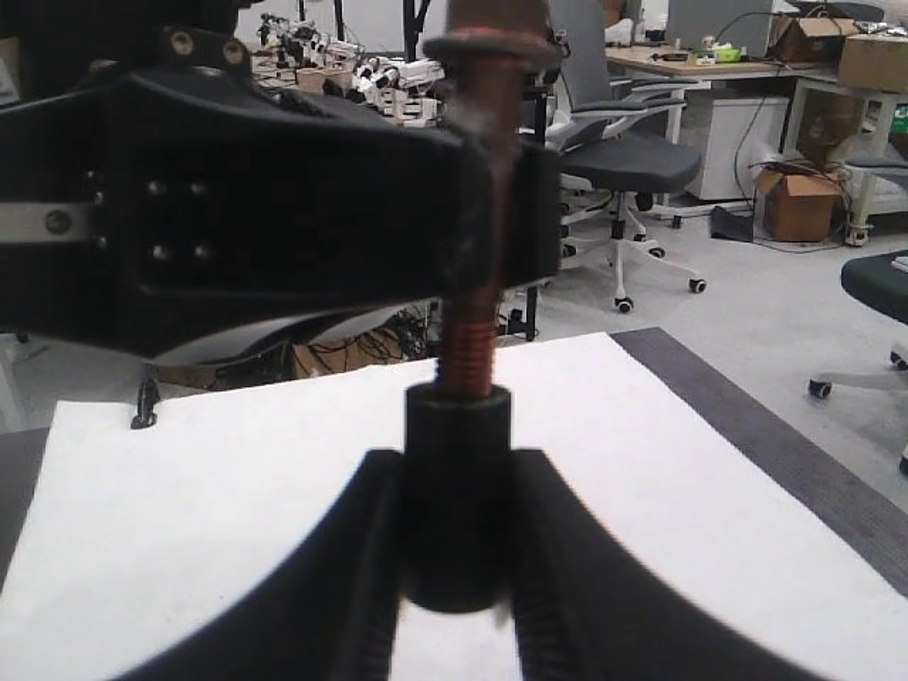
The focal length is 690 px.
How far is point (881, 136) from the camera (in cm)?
302.4
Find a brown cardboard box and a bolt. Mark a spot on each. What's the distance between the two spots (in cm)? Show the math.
Brown cardboard box: pixel (874, 60), depth ≈ 291.5 cm
Bolt: pixel (58, 220), depth ≈ 13.0 cm
Difference across the image ≈ 208.1 cm
Depth difference = 291.5 - 13.0 = 278.5 cm
Distance = √(difference across the image² + depth difference²) = √(208.1² + 278.5²) = 347.7 cm
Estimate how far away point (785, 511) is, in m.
0.562
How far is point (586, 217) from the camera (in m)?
3.080
